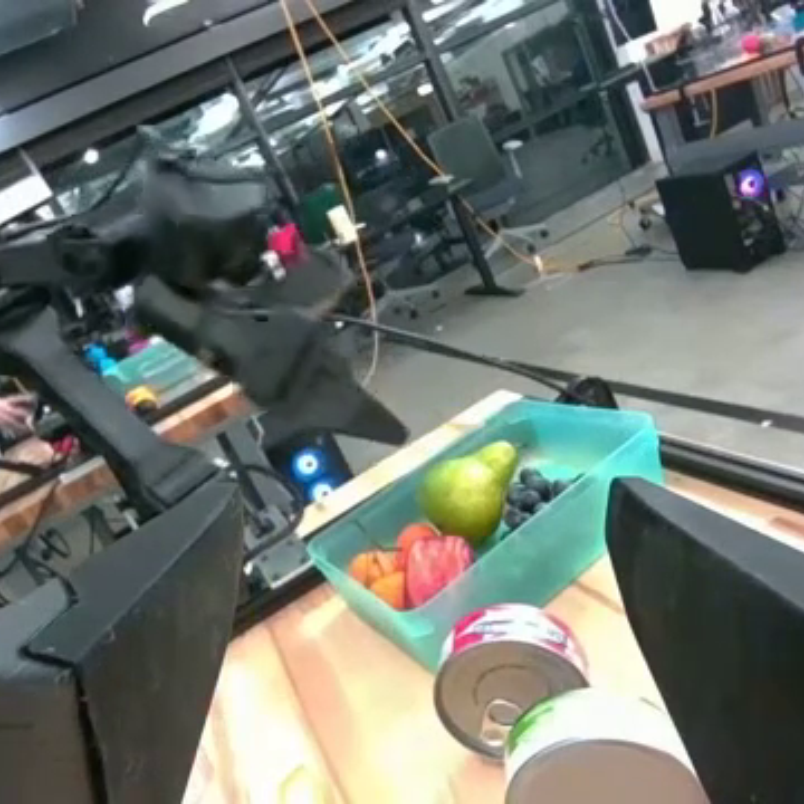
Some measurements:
Give the along-axis distance from the fingertip plane to the tuna can located at column 512, row 657. (Unit: centimetres) Roughly is fine. Answer in a sentence.
Measured along the approach axis, the fingertips are short of the tuna can located at column 512, row 657 by 21 centimetres.
does the tool need to go right to center on the teal fruit bin located at column 521, row 581
Yes
gripper to the tuna can located at column 512, row 657: go left or go right? Answer in a sentence.
To grasp the tuna can located at column 512, row 657, the jaws have to slide right.
How far should the end effector advance along its axis to be level with the teal fruit bin located at column 521, row 581? (Unit: centimetres) Roughly is fine. Answer in a sentence.
The axial distance from the jaws to the teal fruit bin located at column 521, row 581 is 33 centimetres.
Homework: in the wrist camera image, how far above or below the gripper axis is the tuna can located at column 512, row 657? (Unit: centimetres) Roughly is fine. Answer in a sentence.
In the gripper frame, the vertical correction needed to align with the tuna can located at column 512, row 657 is 21 centimetres down.
Please tell me how far I should go up or down in the tool frame to center on the teal fruit bin located at column 521, row 581. (Unit: centimetres) Roughly is fine. Answer in a sentence.
To bring the jaws onto the teal fruit bin located at column 521, row 581 vertically in the wrist view, the gripper should travel 24 centimetres down.
